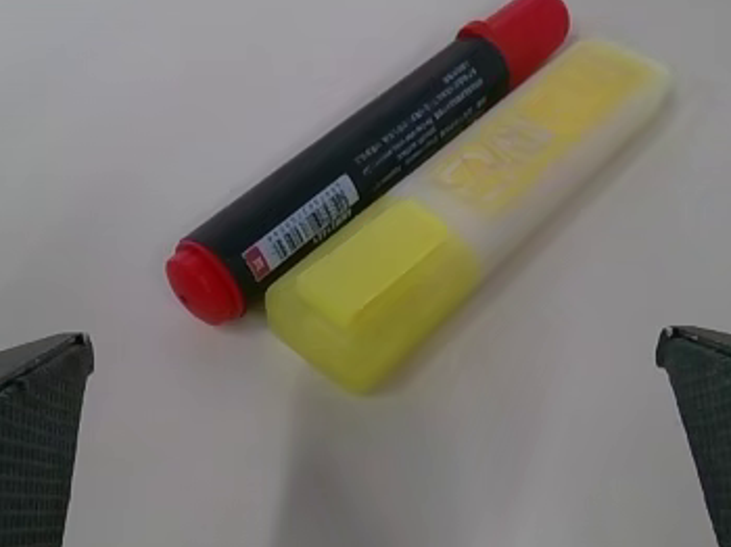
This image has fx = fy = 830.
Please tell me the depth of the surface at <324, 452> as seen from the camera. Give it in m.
Approximately 0.139 m
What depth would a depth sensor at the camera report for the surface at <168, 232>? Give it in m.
Approximately 0.171 m
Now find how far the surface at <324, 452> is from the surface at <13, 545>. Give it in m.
Approximately 0.073 m
